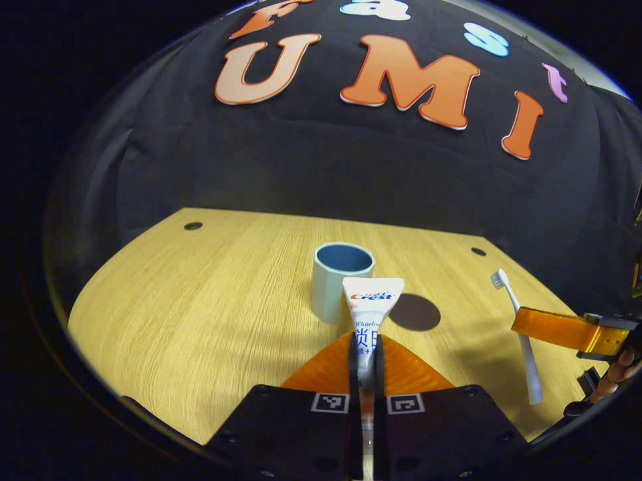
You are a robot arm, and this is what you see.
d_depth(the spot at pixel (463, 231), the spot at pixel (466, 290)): 23.7 centimetres
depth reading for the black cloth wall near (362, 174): 55.7 centimetres
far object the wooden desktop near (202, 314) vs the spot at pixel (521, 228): The spot at pixel (521, 228)
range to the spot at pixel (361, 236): 56.3 centimetres
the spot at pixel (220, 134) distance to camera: 52.0 centimetres
